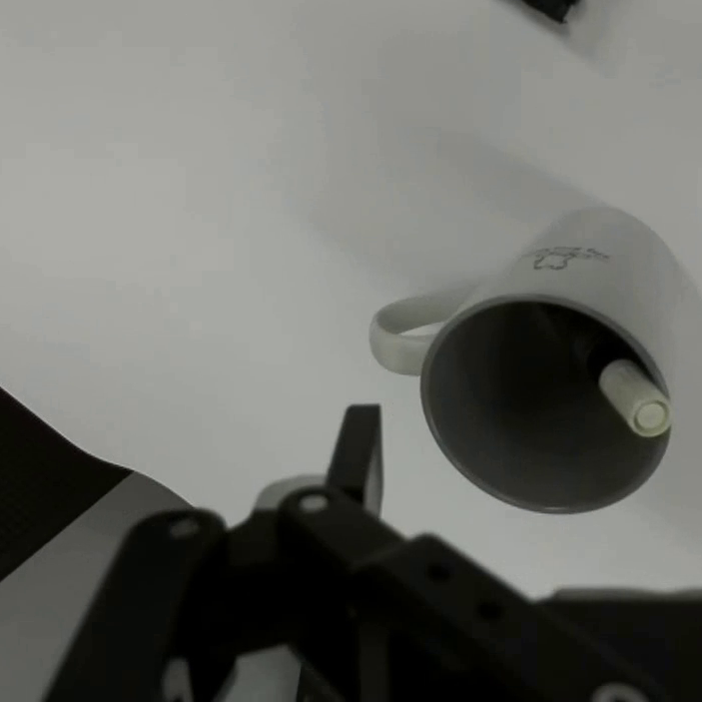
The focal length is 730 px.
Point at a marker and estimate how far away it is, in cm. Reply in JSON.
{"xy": [631, 392], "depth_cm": 22.1}
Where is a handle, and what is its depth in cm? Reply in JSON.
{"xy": [390, 346], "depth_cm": 28.5}
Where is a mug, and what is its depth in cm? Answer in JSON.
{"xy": [634, 268], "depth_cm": 27.1}
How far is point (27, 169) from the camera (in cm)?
44.4
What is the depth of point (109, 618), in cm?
9.0
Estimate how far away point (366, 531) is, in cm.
10.8
